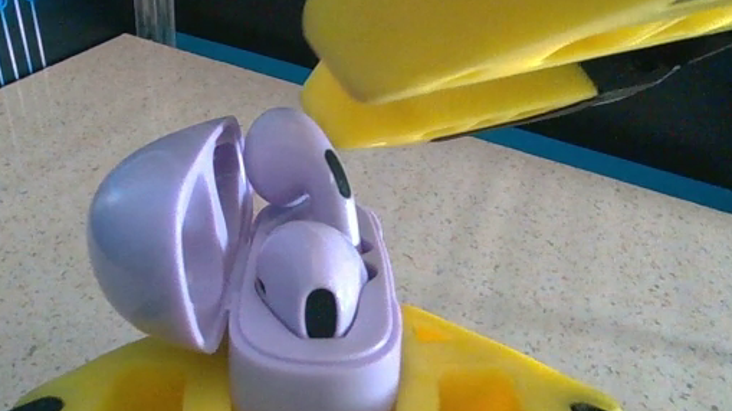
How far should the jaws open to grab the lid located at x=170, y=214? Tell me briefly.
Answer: Just about 0.8 inches.
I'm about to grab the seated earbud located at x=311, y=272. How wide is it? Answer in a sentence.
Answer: It measures about 0.5 inches.
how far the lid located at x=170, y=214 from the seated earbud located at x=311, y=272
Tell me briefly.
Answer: Around 0.7 inches, point to point.
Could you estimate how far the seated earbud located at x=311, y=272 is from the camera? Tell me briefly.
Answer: 2.5 inches from the camera.
